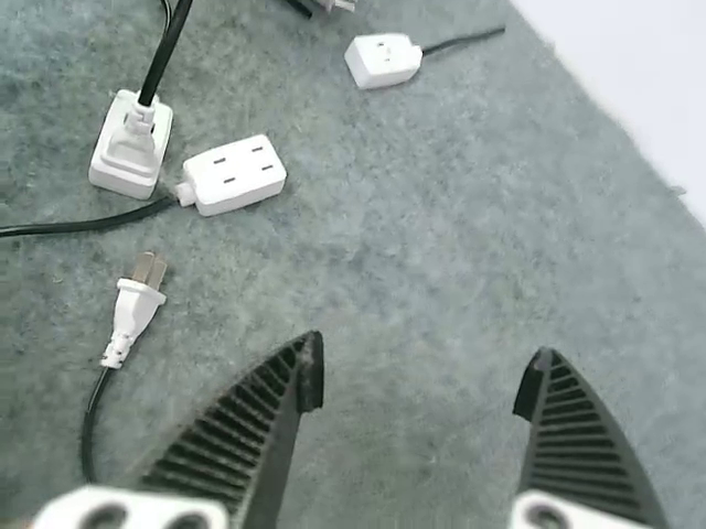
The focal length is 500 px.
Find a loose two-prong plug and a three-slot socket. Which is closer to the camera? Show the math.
Loose two-prong plug: pixel (135, 310), depth ≈ 22.1 cm
Three-slot socket: pixel (232, 173), depth ≈ 25.9 cm
Depths: 22.1 < 25.9
Answer: loose two-prong plug
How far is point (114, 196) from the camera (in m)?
0.250
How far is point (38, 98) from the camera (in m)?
0.248
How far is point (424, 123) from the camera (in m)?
0.365
